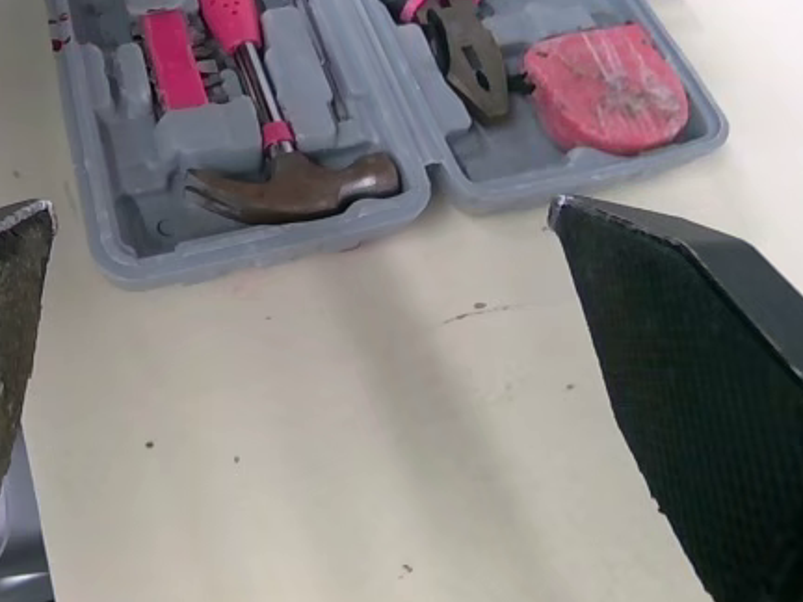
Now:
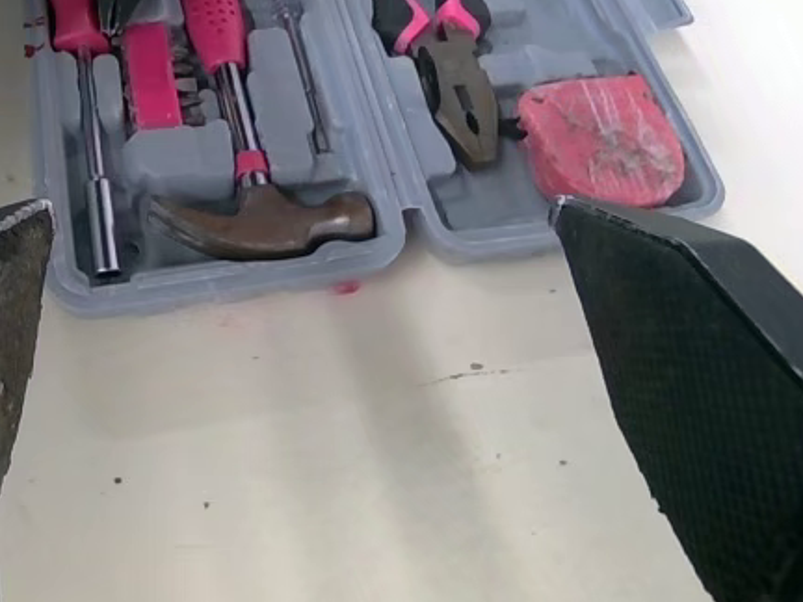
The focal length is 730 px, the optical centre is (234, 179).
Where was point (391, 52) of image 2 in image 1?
[398, 21]
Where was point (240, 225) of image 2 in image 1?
[273, 191]
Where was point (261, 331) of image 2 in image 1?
[303, 292]
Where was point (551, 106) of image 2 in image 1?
[555, 59]
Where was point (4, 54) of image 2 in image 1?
[26, 53]
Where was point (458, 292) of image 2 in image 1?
[486, 241]
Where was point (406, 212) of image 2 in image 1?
[428, 167]
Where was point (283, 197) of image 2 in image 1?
[311, 163]
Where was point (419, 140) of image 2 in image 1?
[434, 100]
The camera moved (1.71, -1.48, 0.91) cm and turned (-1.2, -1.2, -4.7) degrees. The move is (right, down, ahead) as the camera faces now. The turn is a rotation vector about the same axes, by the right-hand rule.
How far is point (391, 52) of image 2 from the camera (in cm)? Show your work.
Same point in image 1: (398, 21)
Lens distortion: small
Without the rotation = (398, 21) rotated by (1.2, 1.2, 4.7) degrees = (428, 19)
Disparity in x = 428 - 391 = 37 px
Pixels from centre = 428 - 234 = 194 px
Depth = (focal length * move right - pixels from centre * move ahead) / disparity = (730 * 1.71 - 194 * 0.91) / 37 = (1248.3 - 176.54) / 37 = 1071.76 / 37 = 29.0 cm
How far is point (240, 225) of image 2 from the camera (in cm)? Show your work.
Same point in image 1: (273, 191)
Lens distortion: small
Without the rotation = (273, 191) rotated by (1.2, 1.2, 4.7) degrees = (288, 180)
Disparity in x = 288 - 240 = 48 px
Pixels from centre = 288 - 234 = 54 px
Depth = (focal length * move right - pixels from centre * move ahead) / disparity = (730 * 1.71 - 54 * 0.91) / 48 = (1248.3 - 49.14) / 48 = 1199.16 / 48 = 25.0 cm
